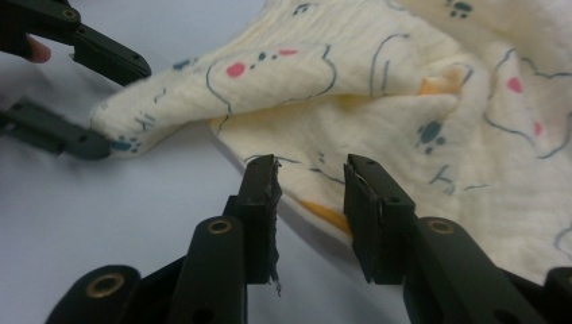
| camera depth of pixel <464, 250> | 6.2 centimeters |
| measured depth of pixel <215, 80> | 12.9 centimeters |
| pixel <335, 219> or pixel <23, 168> nearer camera | Pixel <335, 219> |
| foreground pick, pixel <378, 220> vs pixel <89, 250> | Pixel <378, 220> |
| range to pixel <80, 34> | 15.4 centimeters |
| distance pixel <80, 34> to pixel <89, 250> | 11.2 centimeters |
